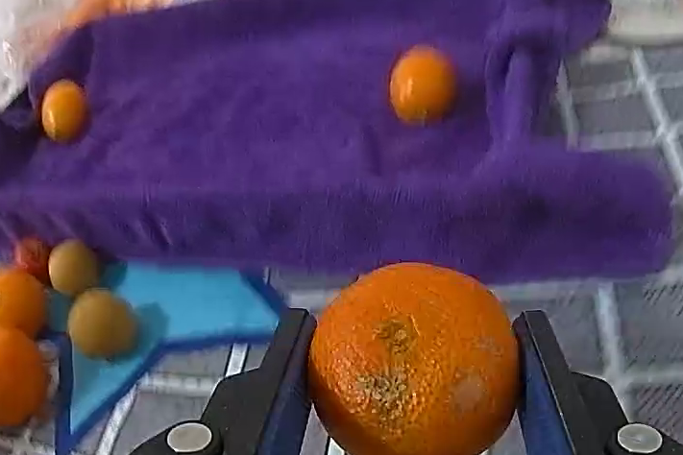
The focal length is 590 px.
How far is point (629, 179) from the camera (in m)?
0.190
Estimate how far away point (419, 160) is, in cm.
25.7
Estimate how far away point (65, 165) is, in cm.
30.7
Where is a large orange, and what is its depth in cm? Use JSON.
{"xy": [415, 355], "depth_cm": 9.3}
